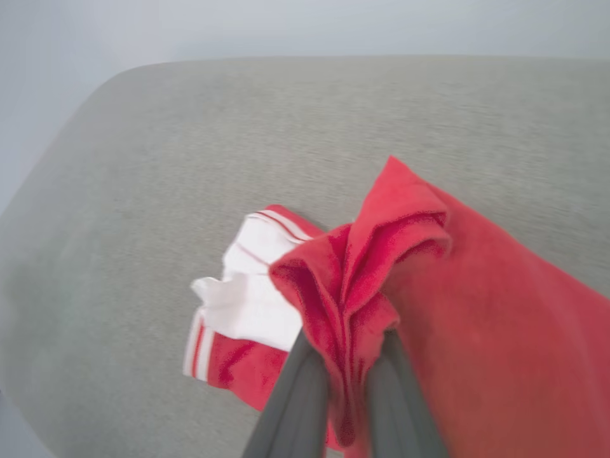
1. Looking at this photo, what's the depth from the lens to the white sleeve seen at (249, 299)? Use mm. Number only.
188
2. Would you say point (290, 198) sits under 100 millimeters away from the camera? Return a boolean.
False
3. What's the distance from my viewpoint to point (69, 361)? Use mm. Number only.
320
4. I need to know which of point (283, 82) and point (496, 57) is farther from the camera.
point (283, 82)
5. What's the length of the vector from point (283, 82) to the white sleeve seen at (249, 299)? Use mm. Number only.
266
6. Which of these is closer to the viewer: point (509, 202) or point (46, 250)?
point (509, 202)
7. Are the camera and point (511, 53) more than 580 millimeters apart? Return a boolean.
False
